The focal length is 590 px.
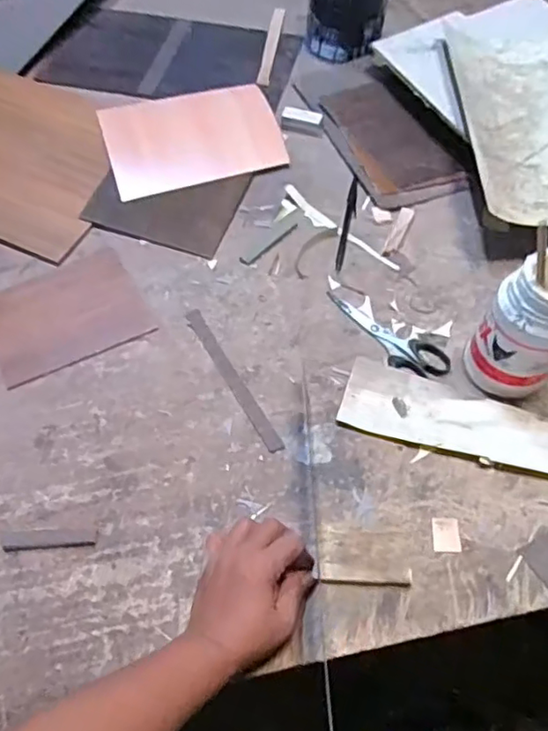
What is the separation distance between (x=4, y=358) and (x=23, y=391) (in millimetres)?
47

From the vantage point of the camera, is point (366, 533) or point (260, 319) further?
point (260, 319)

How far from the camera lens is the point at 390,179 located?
0.77 meters

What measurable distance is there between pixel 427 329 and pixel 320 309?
0.378 ft

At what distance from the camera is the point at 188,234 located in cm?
71.9

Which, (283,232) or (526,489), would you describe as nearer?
(526,489)

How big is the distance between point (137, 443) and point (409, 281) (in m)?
0.35

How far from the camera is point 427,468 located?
56.6cm

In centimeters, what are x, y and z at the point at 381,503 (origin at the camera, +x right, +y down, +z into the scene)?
(9.7, 12.8, 54.4)

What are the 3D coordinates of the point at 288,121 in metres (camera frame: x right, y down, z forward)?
(0.016, -0.311, 0.818)

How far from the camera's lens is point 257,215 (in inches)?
29.07

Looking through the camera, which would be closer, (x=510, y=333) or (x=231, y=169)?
(x=510, y=333)

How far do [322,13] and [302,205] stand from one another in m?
0.29

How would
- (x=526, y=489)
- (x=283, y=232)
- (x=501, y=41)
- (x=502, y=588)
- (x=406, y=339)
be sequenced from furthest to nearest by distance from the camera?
(x=501, y=41) > (x=283, y=232) > (x=406, y=339) > (x=526, y=489) > (x=502, y=588)

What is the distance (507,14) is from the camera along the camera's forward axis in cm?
87.3

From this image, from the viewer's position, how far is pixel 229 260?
2.292 ft

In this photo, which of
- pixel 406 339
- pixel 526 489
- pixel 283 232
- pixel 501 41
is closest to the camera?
pixel 526 489

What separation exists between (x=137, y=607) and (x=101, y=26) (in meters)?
0.84

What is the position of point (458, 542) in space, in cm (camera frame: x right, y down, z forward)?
(16.2, 15.8, 52.6)

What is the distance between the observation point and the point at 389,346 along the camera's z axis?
638 mm

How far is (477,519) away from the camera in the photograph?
1.775 ft

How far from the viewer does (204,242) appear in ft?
2.34

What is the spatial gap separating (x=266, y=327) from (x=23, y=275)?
283 mm
